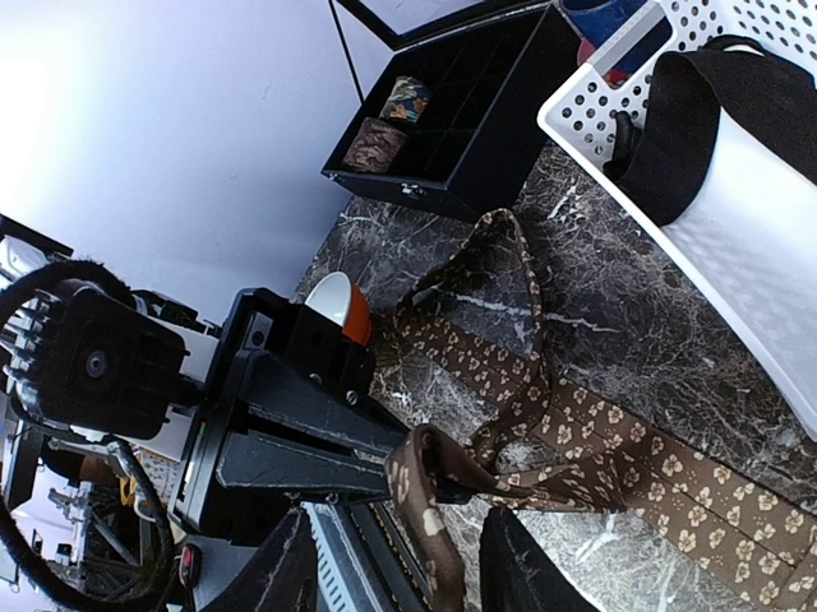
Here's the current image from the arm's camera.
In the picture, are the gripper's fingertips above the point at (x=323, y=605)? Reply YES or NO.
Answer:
YES
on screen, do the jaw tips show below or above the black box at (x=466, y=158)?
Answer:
Below
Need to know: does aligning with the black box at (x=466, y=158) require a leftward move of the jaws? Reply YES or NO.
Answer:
NO
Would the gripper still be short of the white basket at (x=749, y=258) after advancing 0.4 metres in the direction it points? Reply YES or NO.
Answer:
NO
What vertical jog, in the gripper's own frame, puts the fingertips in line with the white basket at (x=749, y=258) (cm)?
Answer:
2.4 centimetres up
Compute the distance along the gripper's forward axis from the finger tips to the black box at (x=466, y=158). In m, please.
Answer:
Around 0.323 metres
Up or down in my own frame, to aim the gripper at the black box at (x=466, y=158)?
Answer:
Up
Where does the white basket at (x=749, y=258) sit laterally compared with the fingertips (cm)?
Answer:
22.1 centimetres to the right
